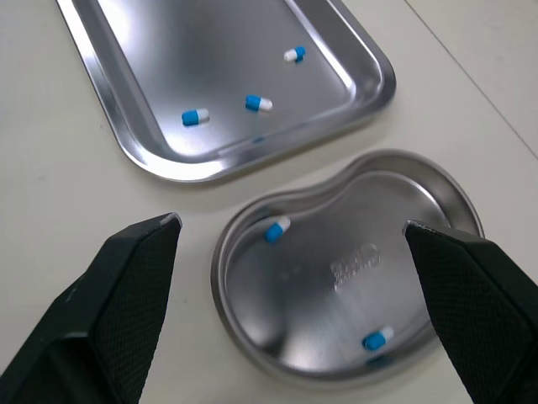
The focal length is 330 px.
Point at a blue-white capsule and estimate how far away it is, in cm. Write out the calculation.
Position in the image: (275, 231)
Opposite edges: (267, 241), (288, 218)
Size in pixels = √((288 - 267)² + (241 - 218)²) = 31 px
Physical size ≈ 2.0 cm
Distance from the camera = focal length × physical size / size in pixels = 330 × 2.0 / 31 = 21.3 cm
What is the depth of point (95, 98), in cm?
23.0
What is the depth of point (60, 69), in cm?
23.5
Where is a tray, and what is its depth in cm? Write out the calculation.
Position in the image: (161, 59)
Opposite edges: (97, 90), (394, 90)
Size in pixels = 394 - 97 = 297 px
Physical size ≈ 20.3 cm
Distance from the camera = focal length × physical size / size in pixels = 330 × 20.3 / 297 = 22.6 cm
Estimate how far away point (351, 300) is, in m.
0.200
